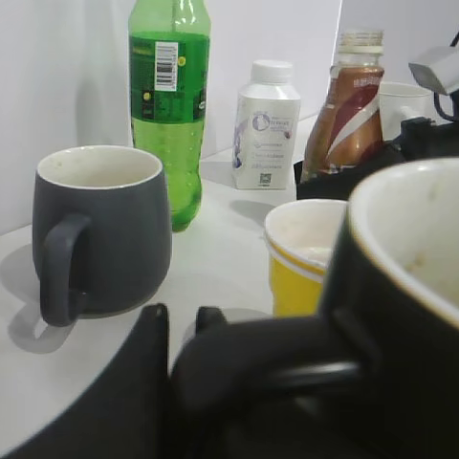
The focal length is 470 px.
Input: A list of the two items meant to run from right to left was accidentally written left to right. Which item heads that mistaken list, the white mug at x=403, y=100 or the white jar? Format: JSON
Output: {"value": "the white jar"}
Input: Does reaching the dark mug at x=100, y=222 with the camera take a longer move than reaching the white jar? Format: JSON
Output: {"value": "no"}
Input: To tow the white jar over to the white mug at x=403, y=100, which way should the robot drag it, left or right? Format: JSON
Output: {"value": "right"}
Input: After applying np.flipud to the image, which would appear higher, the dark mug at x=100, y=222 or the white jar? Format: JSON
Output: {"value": "the dark mug"}
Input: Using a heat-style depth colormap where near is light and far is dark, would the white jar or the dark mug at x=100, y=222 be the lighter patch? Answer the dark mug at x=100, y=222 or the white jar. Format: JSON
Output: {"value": "the dark mug"}
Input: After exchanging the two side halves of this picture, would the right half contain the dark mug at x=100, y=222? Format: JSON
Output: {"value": "yes"}
